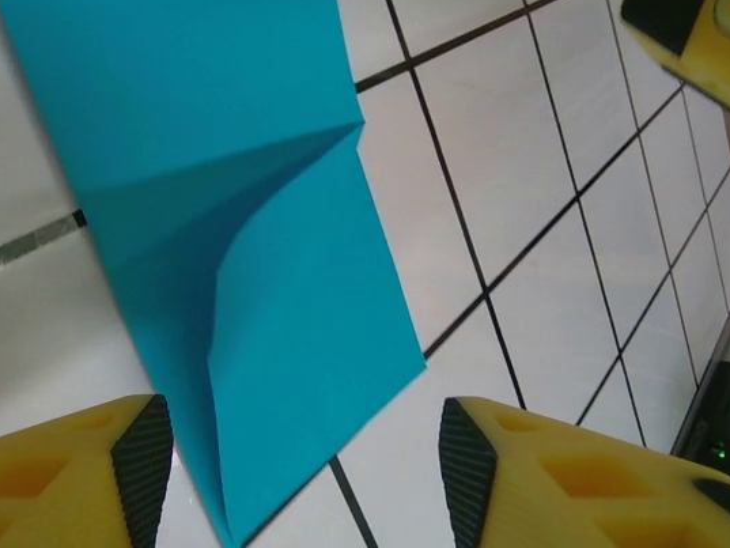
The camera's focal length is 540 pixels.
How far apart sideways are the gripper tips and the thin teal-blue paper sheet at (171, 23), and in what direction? 3.5 cm to the left, roughly.
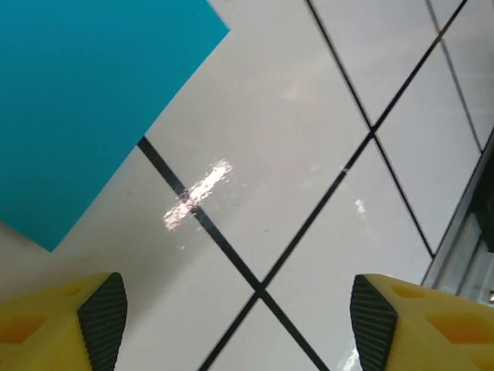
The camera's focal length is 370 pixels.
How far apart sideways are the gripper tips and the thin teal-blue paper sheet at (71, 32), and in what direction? 4.7 cm to the left, roughly.
